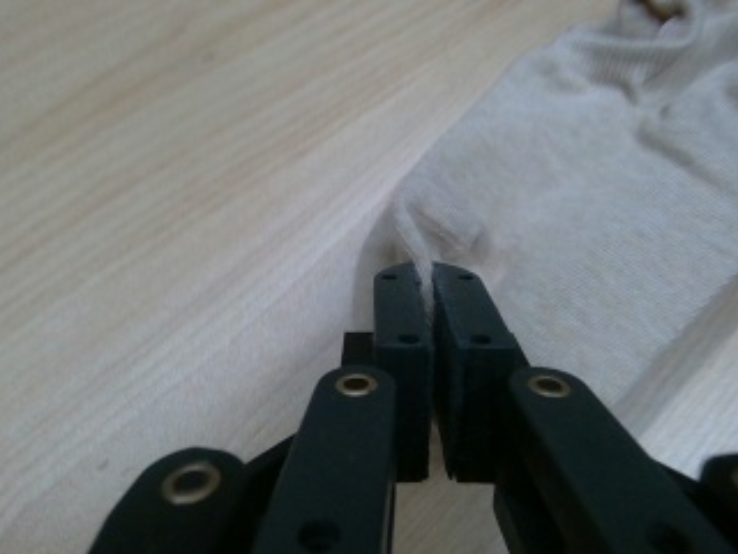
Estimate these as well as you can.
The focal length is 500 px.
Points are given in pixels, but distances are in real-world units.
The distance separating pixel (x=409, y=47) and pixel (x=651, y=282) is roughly 12.2 centimeters.
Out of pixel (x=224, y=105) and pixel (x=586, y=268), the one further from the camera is pixel (x=224, y=105).
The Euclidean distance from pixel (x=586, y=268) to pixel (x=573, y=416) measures 6.9 centimeters.
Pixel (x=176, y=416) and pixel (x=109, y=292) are 4.3 centimeters apart.
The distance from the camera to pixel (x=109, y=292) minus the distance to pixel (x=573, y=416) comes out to 7.8 centimeters.
